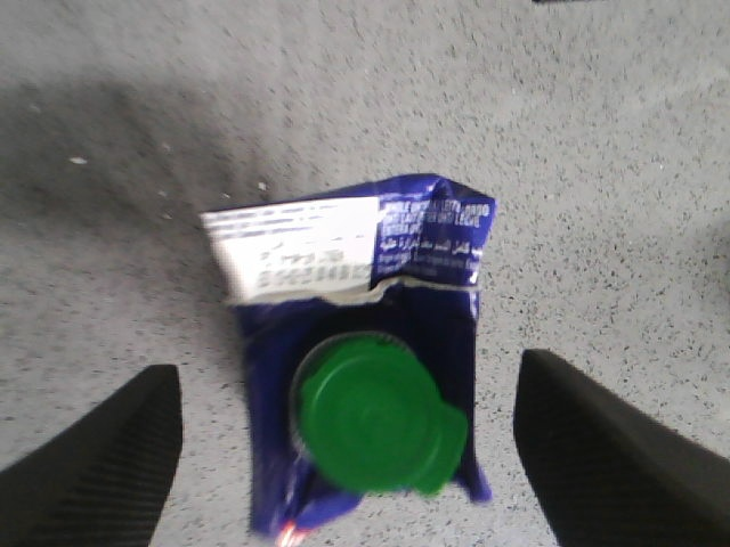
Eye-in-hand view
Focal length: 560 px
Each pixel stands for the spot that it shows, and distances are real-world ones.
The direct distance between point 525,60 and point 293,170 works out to 17.5 cm.
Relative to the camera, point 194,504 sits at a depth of 30.1 cm.
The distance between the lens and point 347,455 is 12.3 cm.
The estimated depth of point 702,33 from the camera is 39.8 cm.
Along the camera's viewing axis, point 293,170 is 34.6 cm out.
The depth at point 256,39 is 36.4 cm.
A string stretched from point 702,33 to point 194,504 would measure 44.9 cm.
